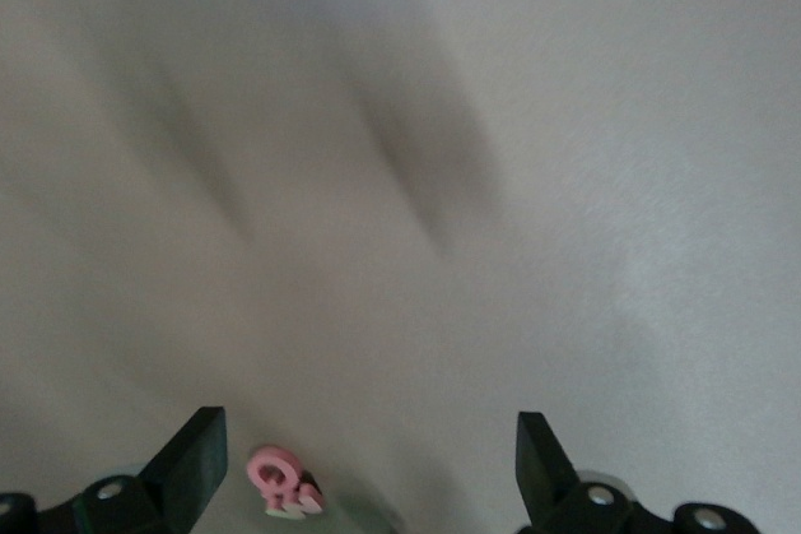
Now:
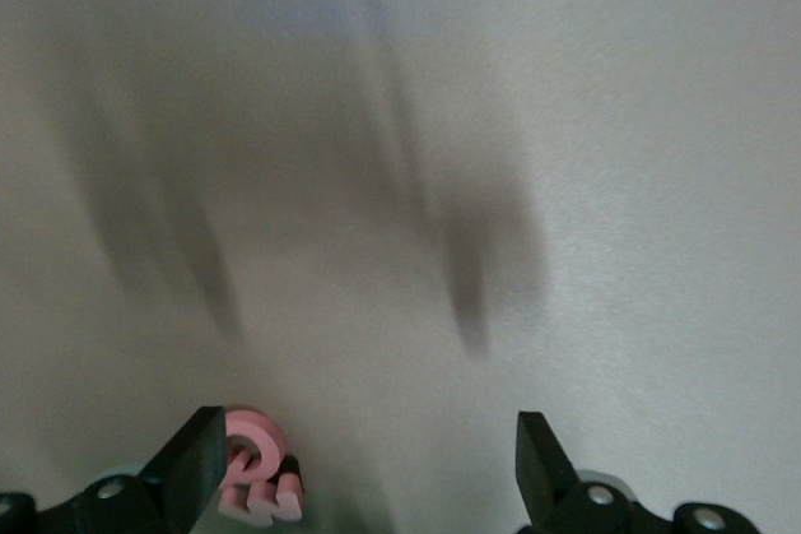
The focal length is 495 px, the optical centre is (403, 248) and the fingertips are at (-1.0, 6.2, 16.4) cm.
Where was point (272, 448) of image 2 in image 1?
[290, 469]
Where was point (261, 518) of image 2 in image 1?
[295, 514]
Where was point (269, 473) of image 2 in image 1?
[292, 485]
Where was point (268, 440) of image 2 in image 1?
[286, 465]
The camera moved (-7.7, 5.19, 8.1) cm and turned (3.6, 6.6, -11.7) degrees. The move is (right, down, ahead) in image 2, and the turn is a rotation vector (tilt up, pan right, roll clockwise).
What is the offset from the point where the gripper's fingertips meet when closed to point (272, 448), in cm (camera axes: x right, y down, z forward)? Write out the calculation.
Match in image 1: (290, 469)
Lens distortion: small
Corrected for the turn = (290, 469) rotated by (-3.6, -6.6, 11.7) degrees = (174, 481)
Parallax in x = 174 − 272 = -98 px
Pixels from centre = 174 − 403 = -229 px
Depth = (focal length × move right − pixels from centre × move ahead) ÷ parallax = (495 × (-7.7) − (-229) × 8.1) ÷ (-98) = (-3811.5 − (-1854.9)) ÷ (-98) = -1956.6 ÷ (-98) = 20.0 cm
Right of the camera = (x − centre x) × depth ÷ focal length = (272 − 403) × 20.0 ÷ 495 = -5.3 cm
Down from the camera = (y − centre y) × depth ÷ focal length = (448 − 248) × 20.0 ÷ 495 = 8.1 cm
From the fingertips = (right, down, depth) − fingertips = (-5.3, 8.1, 20.0) − (-1.0, 6.2, 16.4) = (-4.3, 1.9, 3.6) cm
Would the fingertips close on that exact spot? no
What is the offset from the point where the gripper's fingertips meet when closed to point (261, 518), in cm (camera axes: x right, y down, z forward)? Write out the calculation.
Match in image 1: (295, 514)
Lens distortion: small
Corrected for the turn = (295, 514) rotated by (-3.6, -6.6, 11.7) degrees = (169, 531)
Parallax in x = 169 − 261 = -92 px
Pixels from centre = 169 − 403 = -234 px
Depth = (focal length × move right − pixels from centre × move ahead) ÷ parallax = (495 × (-7.7) − (-234) × 8.1) ÷ (-92) = (-3811.5 − (-1895.4)) ÷ (-92) = -1916.1 ÷ (-92) = 20.8 cm
Right of the camera = (x − centre x) × depth ÷ focal length = (261 − 403) × 20.8 ÷ 495 = -6.0 cm
Down from the camera = (y − centre y) × depth ÷ focal length = (518 − 248) × 20.8 ÷ 495 = 11.3 cm
From the fingertips = (right, down, depth) − fingertips = (-6.0, 11.3, 20.8) − (-1.0, 6.2, 16.4) = (-5.0, 5.1, 4.4) cm
Would the fingertips close on that exact spot? no
